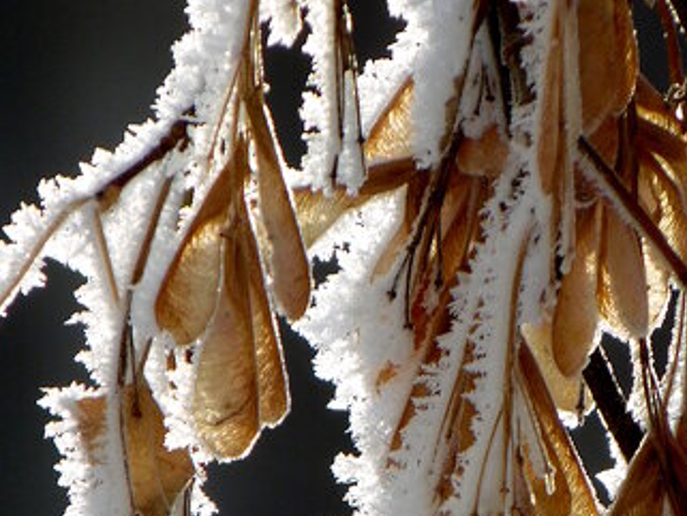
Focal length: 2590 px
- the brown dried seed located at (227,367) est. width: 1 centimeter
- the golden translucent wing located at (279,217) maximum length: 3 centimeters
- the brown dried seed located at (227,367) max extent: 3 centimeters
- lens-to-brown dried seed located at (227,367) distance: 35 centimeters
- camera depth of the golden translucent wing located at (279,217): 36 centimeters
